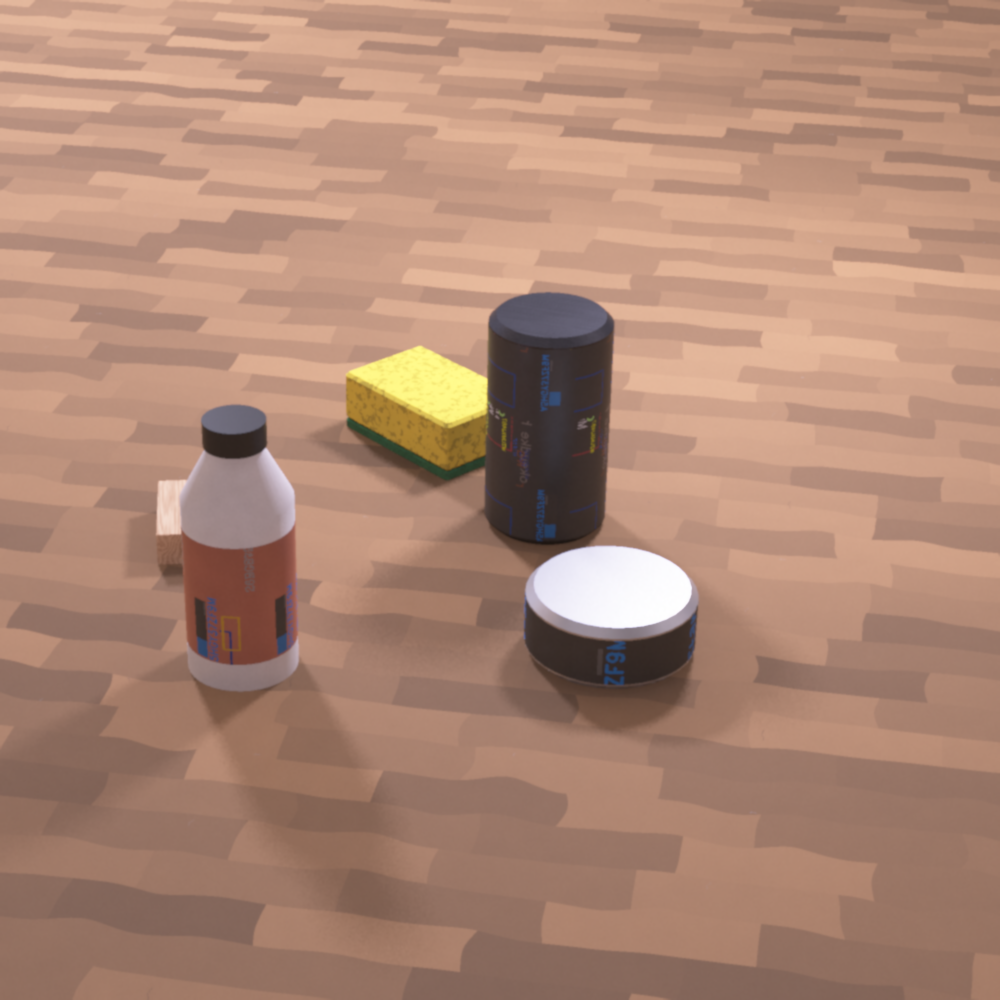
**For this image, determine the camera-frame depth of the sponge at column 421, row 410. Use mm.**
1260

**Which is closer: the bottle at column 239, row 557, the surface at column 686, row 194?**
bottle at column 239, row 557

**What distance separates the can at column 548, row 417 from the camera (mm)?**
1161

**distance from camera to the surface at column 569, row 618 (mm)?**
1071

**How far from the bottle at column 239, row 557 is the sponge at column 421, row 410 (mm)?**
248

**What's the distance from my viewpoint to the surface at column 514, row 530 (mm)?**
1198

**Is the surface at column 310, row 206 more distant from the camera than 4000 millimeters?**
no

